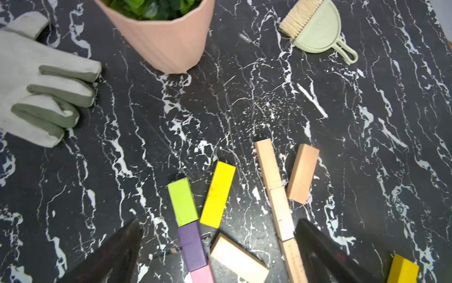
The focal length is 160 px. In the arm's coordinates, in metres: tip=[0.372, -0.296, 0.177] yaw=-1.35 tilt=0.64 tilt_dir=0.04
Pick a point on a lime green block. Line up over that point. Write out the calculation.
Lime green block: pixel (181, 196)
Spot straight below the gripper: (208, 190)
Offset right in the image ≈ -0.041 m
Offset up in the image ≈ -0.006 m
Image right, in the arm's axes = (cos(yaw), sin(yaw)) = (cos(-1.35), sin(-1.35)) = (0.219, -0.976)
Image up, in the arm's axes = (-sin(yaw), cos(yaw)) = (0.976, 0.219)
Move = offset right · image right + offset up · image up = -0.041 · (0.219, -0.976) + (-0.006) · (0.976, 0.219) = (-0.015, 0.039) m
New position = tip + move = (0.372, -0.296) + (-0.015, 0.039) = (0.357, -0.257) m
Distance to move = √((-0.015)² + 0.039²) = 0.042 m
Lined up before moving (within 0.02 m)? 0.042 ≥ 0.02, so no
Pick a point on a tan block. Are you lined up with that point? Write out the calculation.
Tan block: pixel (302, 175)
Spot straight below the gripper: (208, 190)
Offset right in the image ≈ 0.154 m
Offset up in the image ≈ 0.021 m
Image right, in the arm's axes = (cos(yaw), sin(yaw)) = (cos(-1.35), sin(-1.35)) = (0.219, -0.976)
Image up, in the arm's axes = (-sin(yaw), cos(yaw)) = (0.976, 0.219)
Move = offset right · image right + offset up · image up = 0.154 · (0.219, -0.976) + 0.021 · (0.976, 0.219) = (0.054, -0.146) m
New position = tip + move = (0.372, -0.296) + (0.054, -0.146) = (0.426, -0.442) m
Distance to move = √(0.054² + (-0.146)²) = 0.156 m
Lined up (within 0.02 m)? 0.156 ≥ 0.02, so no
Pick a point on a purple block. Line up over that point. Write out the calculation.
Purple block: pixel (190, 240)
Spot straight below the gripper: (208, 190)
Offset right in the image ≈ -0.026 m
Offset up in the image ≈ -0.065 m
Image right, in the arm's axes = (cos(yaw), sin(yaw)) = (cos(-1.35), sin(-1.35)) = (0.219, -0.976)
Image up, in the arm's axes = (-sin(yaw), cos(yaw)) = (0.976, 0.219)
Move = offset right · image right + offset up · image up = -0.026 · (0.219, -0.976) + (-0.065) · (0.976, 0.219) = (-0.069, 0.011) m
New position = tip + move = (0.372, -0.296) + (-0.069, 0.011) = (0.303, -0.285) m
Distance to move = √((-0.069)² + 0.011²) = 0.070 m
Lined up before moving (within 0.02 m)? 0.070 ≥ 0.02, so no
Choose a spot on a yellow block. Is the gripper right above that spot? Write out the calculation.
Yellow block: pixel (404, 269)
Spot straight below the gripper: (208, 190)
Offset right in the image ≈ 0.321 m
Offset up in the image ≈ -0.122 m
Image right, in the arm's axes = (cos(yaw), sin(yaw)) = (cos(-1.35), sin(-1.35)) = (0.219, -0.976)
Image up, in the arm's axes = (-sin(yaw), cos(yaw)) = (0.976, 0.219)
Move = offset right · image right + offset up · image up = 0.321 · (0.219, -0.976) + (-0.122) · (0.976, 0.219) = (-0.049, -0.340) m
New position = tip + move = (0.372, -0.296) + (-0.049, -0.340) = (0.323, -0.636) m
Distance to move = √((-0.049)² + (-0.340)²) = 0.344 m
Lined up (within 0.02 m)? 0.344 ≥ 0.02, so no
